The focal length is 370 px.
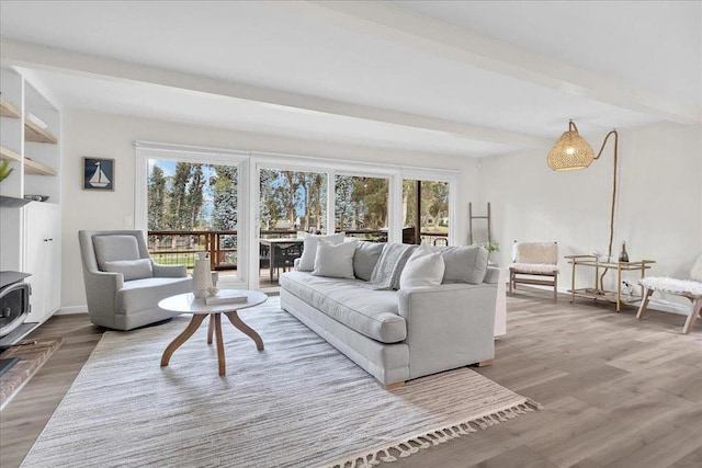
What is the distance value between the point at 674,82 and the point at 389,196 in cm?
383

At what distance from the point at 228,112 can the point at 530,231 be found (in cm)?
501

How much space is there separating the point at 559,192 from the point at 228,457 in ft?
19.1

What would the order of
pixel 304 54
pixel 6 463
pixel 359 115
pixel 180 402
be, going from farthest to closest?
pixel 359 115
pixel 304 54
pixel 180 402
pixel 6 463

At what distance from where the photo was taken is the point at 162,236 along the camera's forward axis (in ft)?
15.9

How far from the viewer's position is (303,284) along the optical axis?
3594 millimetres

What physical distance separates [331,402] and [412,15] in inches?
93.6

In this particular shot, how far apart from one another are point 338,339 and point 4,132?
3.19 m

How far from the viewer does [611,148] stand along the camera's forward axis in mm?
5082

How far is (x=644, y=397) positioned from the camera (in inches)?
88.9

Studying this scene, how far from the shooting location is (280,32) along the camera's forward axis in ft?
8.23

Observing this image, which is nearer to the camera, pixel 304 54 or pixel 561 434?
pixel 561 434

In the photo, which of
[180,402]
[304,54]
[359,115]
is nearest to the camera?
[180,402]

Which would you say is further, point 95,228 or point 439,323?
point 95,228

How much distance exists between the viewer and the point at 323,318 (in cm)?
312

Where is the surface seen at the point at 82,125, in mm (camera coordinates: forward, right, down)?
(4203, -3037, -1230)

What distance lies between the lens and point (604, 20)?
2.35 metres

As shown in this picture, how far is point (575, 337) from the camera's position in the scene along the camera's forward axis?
3459mm

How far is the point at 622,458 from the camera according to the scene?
1670 mm

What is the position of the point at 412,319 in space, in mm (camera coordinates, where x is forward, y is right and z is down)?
(2385, 398, 550)

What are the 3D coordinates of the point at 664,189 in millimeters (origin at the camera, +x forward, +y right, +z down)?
(4566, 3853, -553)

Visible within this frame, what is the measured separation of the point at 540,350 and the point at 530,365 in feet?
1.32

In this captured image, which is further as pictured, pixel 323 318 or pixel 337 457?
pixel 323 318
